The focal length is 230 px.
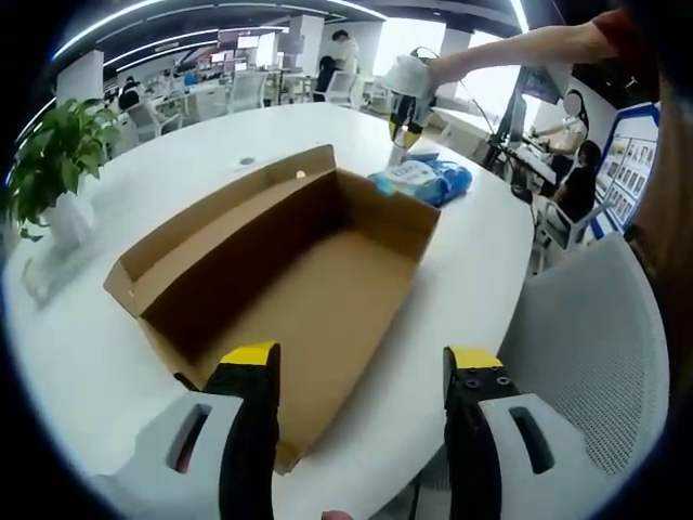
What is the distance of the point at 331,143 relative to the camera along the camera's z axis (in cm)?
59.8

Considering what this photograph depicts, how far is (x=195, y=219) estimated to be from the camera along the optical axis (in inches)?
10.59

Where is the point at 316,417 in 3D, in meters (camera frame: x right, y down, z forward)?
(-0.035, 0.147, 0.163)

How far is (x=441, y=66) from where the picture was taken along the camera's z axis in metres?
0.276

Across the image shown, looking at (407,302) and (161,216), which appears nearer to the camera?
(407,302)

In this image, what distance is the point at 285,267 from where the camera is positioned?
0.273 m

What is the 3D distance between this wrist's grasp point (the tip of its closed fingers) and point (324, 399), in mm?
102

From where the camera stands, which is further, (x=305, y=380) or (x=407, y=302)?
(x=407, y=302)

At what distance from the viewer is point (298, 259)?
0.936 feet

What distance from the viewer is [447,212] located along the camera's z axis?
43.5 cm

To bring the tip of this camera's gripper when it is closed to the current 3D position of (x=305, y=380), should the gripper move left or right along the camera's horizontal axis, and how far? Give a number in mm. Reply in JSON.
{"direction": "left", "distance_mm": 44}

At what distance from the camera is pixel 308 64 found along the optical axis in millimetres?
3436

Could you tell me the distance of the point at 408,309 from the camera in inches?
10.44

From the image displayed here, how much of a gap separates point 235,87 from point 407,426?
2.756 metres

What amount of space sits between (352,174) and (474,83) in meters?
5.029

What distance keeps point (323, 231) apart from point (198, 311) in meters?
0.201

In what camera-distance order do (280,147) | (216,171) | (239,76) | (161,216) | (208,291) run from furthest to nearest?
(239,76)
(280,147)
(216,171)
(161,216)
(208,291)

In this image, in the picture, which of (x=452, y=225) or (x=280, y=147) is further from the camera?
(x=280, y=147)

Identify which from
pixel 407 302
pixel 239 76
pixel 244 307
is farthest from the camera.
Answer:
pixel 239 76

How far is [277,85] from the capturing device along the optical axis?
2991mm

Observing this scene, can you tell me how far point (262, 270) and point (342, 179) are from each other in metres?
0.156

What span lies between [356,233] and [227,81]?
10.092ft

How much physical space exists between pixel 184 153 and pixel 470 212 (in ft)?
2.524

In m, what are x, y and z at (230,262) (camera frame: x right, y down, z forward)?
(-0.120, 0.011, 0.196)

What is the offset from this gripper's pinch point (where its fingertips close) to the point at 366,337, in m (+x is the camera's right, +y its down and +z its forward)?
(0.013, 0.039, 0.104)

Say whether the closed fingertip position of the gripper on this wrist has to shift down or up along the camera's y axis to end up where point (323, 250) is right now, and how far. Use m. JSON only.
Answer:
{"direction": "up", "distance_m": 0.052}

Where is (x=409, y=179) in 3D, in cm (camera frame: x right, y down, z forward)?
(9.0, -12.1, 36.3)
